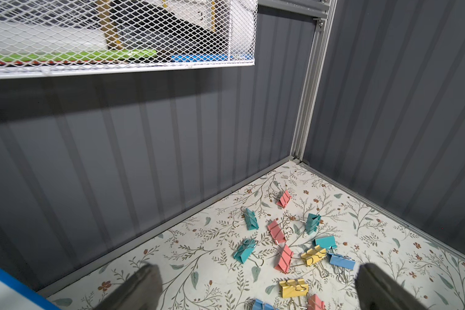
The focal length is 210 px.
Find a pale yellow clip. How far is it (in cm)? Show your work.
Position in the image: (294, 288)
Opposite edges: (281, 289), (308, 286)
Apparent span = √((308 − 281)² + (289 − 286)²) = 27 px
True span ≈ 5.2 cm
Distance = focal length × true span ÷ apparent span = 210 × 5.2 ÷ 27 = 40.4 cm
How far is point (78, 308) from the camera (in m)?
0.338
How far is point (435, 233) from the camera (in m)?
0.590
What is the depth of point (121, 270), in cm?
39.2
